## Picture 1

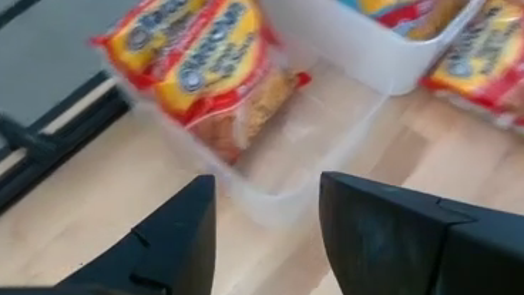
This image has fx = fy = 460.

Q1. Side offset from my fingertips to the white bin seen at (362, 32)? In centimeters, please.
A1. right: 10.0 centimetres

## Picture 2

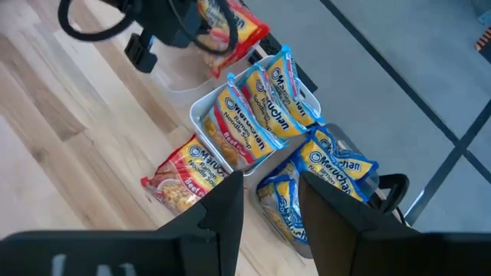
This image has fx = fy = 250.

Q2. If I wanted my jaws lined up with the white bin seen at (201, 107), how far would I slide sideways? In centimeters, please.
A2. left: 8.8 centimetres

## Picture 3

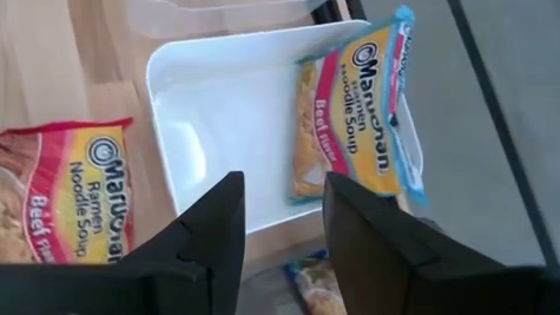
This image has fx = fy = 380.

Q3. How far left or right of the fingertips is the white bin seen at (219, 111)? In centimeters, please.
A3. left: 3.7 centimetres

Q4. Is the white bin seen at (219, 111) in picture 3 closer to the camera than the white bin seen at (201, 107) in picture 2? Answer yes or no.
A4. yes

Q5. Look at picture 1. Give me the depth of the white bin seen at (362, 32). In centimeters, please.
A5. 37.1 centimetres

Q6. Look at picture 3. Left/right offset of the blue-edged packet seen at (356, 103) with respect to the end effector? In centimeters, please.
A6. right: 7.0 centimetres

